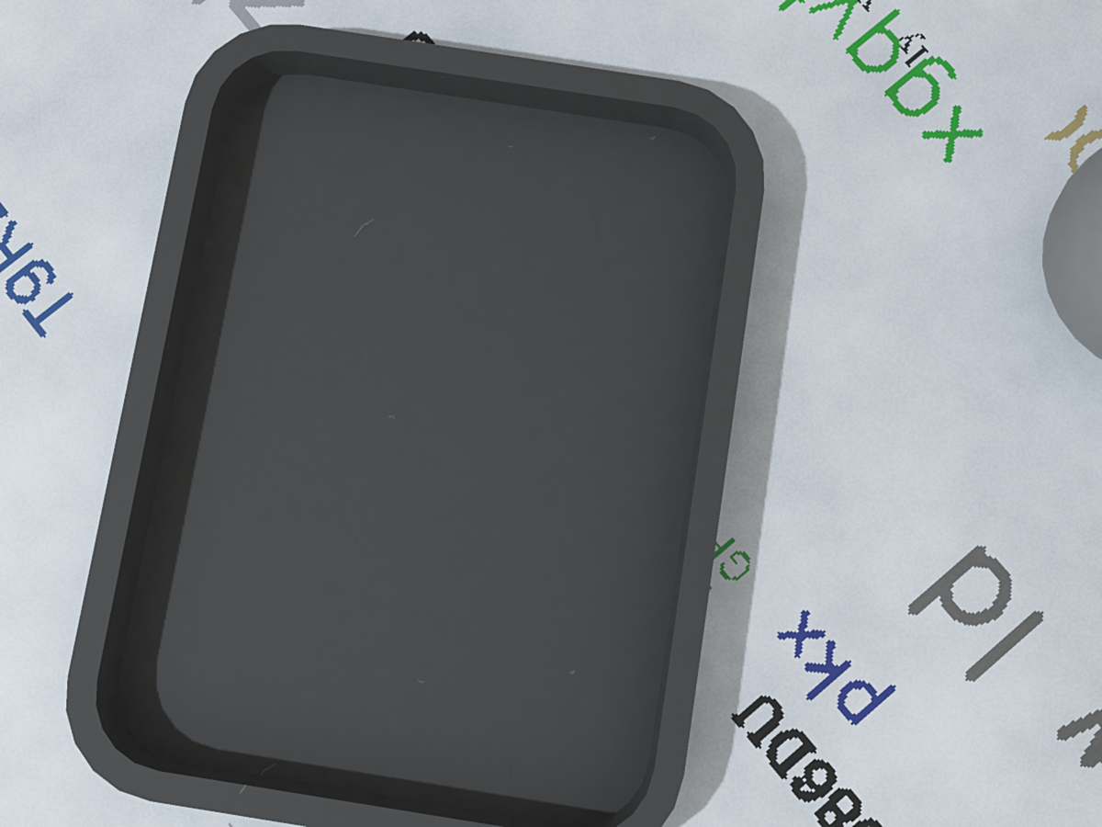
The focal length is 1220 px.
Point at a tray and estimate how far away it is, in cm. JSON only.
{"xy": [421, 441], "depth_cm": 33.2}
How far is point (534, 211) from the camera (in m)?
0.341
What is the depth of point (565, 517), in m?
0.329
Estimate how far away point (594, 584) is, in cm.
32.7
